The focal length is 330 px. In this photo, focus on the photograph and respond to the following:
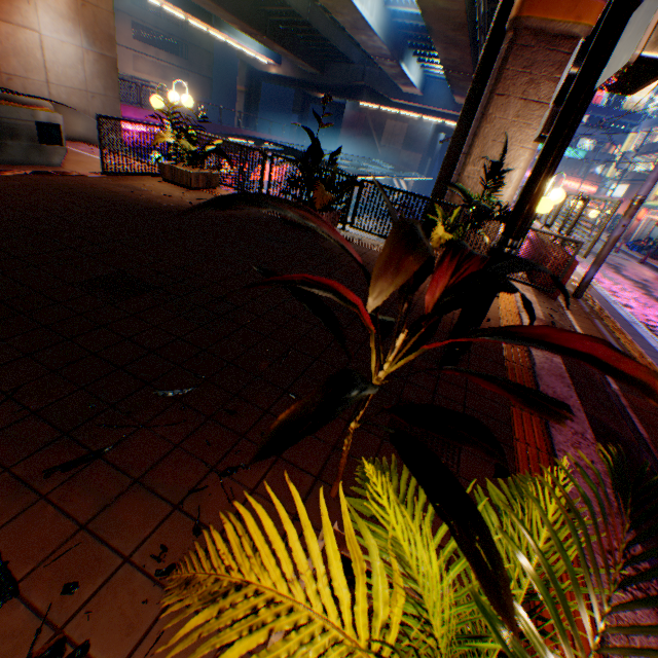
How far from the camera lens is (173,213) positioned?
633 cm

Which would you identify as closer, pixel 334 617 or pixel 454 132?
pixel 334 617

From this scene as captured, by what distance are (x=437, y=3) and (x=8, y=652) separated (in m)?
20.2

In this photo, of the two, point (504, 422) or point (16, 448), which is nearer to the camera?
point (16, 448)

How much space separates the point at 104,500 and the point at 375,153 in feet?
170

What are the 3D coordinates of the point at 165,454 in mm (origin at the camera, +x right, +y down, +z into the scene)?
(-1004, 771, 2014)

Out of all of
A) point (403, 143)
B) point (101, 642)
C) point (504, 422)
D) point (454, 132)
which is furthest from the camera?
point (403, 143)

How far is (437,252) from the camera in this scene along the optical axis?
6.45 m

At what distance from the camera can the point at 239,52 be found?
3850 centimetres

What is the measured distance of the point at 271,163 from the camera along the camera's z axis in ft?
28.0

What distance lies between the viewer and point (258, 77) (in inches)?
1577

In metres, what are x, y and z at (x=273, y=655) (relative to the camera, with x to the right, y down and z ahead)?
(-0.11, 0.68, 0.68)

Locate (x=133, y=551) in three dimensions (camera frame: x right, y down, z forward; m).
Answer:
(-0.93, 1.05, 1.56)

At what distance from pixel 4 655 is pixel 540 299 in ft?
26.7

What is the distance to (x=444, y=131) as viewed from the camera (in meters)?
46.2

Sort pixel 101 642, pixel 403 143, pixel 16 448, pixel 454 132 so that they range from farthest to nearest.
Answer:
1. pixel 403 143
2. pixel 454 132
3. pixel 16 448
4. pixel 101 642

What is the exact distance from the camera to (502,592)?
523 millimetres

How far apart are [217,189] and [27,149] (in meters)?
3.90

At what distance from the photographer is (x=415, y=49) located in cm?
2436

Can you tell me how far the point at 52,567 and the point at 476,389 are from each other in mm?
3405

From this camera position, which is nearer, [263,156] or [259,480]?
[259,480]

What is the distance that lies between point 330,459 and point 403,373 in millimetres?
1401

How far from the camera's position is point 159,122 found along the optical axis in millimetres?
21922
